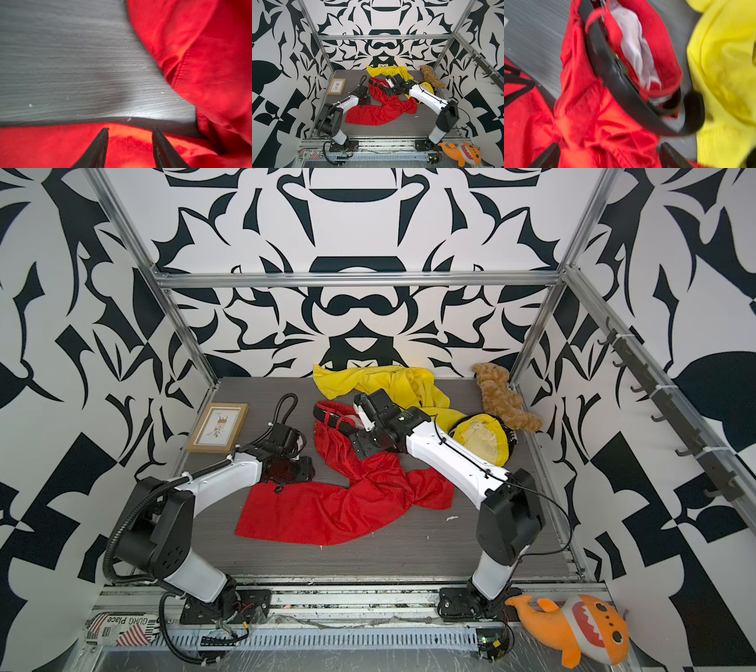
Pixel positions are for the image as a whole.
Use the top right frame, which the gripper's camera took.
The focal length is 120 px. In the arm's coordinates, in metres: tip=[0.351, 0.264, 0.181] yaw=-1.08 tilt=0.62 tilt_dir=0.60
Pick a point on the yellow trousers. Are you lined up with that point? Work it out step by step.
Yellow trousers: at (732, 65)
Spot straight below the gripper: (618, 123)
Gap right in the picture ≈ 0.194 m
Gap up in the picture ≈ 0.090 m
Picture right, in the arm's axes = (cos(yaw), sin(yaw)) = (cos(-1.08), sin(-1.08)) = (0.471, -0.882)
Picture up, in the arm's axes = (-sin(yaw), cos(yaw)) = (0.882, 0.471)
Move = gap right × picture right + gap up × picture up = 0.194 × (0.471, -0.882) + 0.090 × (0.882, 0.471) = (0.171, -0.129) m
New position = tip + move = (0.351, 0.264) + (0.171, -0.129) = (0.522, 0.135) m
Length of the move = √(0.171² + (-0.129)²) = 0.214 m
Lined up (within 0.02 m)? 0.214 ≥ 0.02, so no
